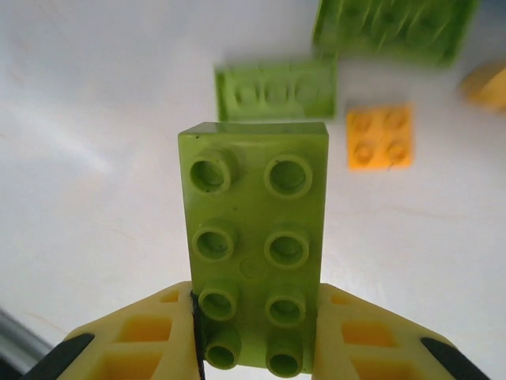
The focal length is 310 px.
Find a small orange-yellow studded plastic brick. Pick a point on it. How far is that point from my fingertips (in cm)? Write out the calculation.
Where the fingertips would meet: pixel (255, 301), depth ≈ 9.4 cm
Small orange-yellow studded plastic brick: pixel (380, 131), depth ≈ 15.7 cm
Ahead = object depth − fingertip depth = 15.7 − 9.4 = 6.3 cm
Right of the fingertips ≈ 6.4 cm
Down from the fingertips ≈ -6.4 cm
Total distance = √(ahead² + right² + down²) = √(6.3² + 6.4² + (-6.4)²) = 11.0 cm
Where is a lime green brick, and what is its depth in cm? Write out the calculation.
Position in the image: (422, 31)
Opposite edges: (314, 33), (465, 33)
Size in pixels = 465 − 314 = 151 px
Real size ≈ 6.3 cm
Depth = focal length × real size ÷ size in pixels = 310 × 6.3 ÷ 151 = 12.9 cm
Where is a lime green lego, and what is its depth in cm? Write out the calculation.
Position in the image: (296, 90)
Opposite edges: (217, 93), (335, 87)
Size in pixels = √((335 − 217)² + (93 − 87)²) = 118 px
Real size ≈ 6.2 cm
Depth = focal length × real size ÷ size in pixels = 310 × 6.2 ÷ 118 = 16.3 cm
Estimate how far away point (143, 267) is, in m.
0.22
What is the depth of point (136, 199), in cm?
20.9
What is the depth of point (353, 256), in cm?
18.4
